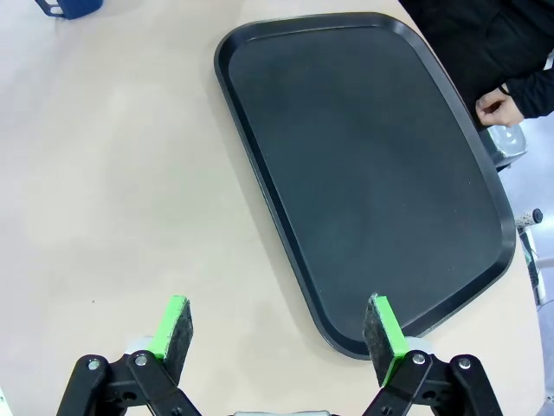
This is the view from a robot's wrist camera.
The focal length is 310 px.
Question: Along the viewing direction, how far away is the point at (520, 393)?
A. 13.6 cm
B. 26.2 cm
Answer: B

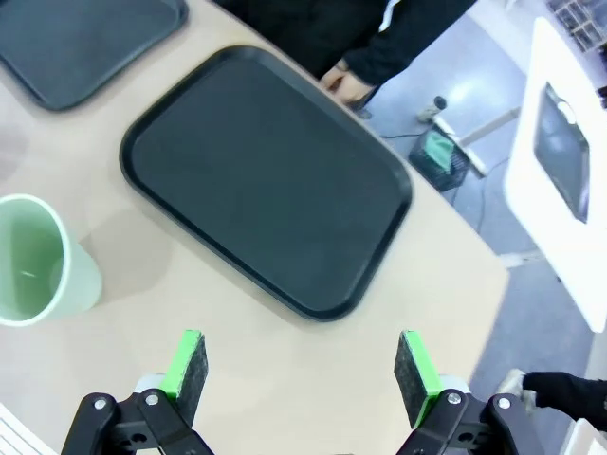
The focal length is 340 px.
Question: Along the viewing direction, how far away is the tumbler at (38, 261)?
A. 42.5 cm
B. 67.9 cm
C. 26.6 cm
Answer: C

